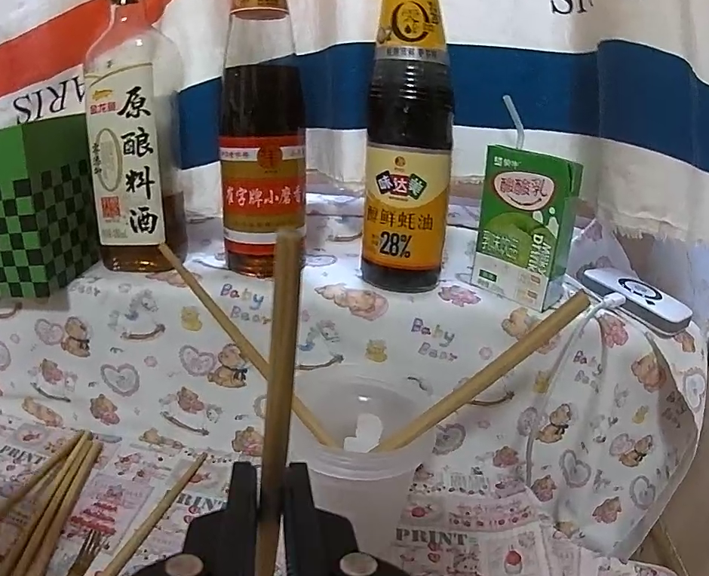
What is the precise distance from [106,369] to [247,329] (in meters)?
0.128

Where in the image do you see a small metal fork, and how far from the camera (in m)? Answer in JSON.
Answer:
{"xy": [84, 553], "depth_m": 0.229}

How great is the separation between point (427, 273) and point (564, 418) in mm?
165

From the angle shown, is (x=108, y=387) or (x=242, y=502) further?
(x=108, y=387)

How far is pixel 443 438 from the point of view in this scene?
345 mm

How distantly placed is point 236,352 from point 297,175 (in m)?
0.133

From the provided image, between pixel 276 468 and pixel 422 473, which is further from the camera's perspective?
pixel 422 473

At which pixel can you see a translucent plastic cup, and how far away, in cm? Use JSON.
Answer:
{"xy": [366, 489], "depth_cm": 22.8}

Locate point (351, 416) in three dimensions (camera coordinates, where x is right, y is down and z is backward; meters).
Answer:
(-0.001, 0.086, -0.304)

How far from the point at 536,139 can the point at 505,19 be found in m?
0.094

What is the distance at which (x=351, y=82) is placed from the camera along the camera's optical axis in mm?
306

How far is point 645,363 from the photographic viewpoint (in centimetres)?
30.6

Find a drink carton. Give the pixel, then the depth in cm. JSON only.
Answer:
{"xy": [529, 225], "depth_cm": 30.5}

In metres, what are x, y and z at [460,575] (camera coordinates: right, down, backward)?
(0.078, 0.183, -0.256)

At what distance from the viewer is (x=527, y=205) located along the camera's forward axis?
0.303 metres

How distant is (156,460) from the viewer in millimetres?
331

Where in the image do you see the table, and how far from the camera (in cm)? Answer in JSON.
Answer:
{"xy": [498, 565], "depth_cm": 26.4}

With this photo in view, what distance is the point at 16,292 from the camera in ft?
0.915

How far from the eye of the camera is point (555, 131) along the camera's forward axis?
1.053ft

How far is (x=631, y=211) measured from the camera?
0.798ft

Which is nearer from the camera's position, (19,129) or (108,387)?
(19,129)
